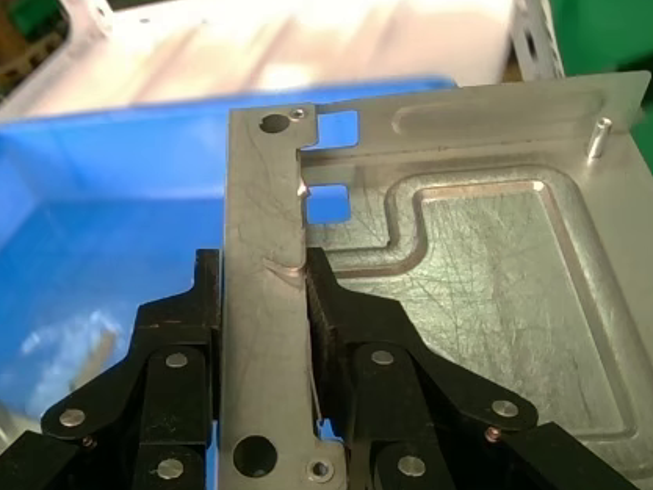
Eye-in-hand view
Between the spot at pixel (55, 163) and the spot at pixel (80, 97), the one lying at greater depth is the spot at pixel (80, 97).
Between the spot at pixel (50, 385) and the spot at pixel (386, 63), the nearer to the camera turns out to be the spot at pixel (50, 385).
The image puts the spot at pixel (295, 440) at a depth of 13.0 cm.
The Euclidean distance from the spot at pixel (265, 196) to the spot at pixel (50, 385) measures 26.5 cm.
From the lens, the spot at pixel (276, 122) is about 18.9 cm away.
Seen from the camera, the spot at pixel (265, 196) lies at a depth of 17.1 cm.
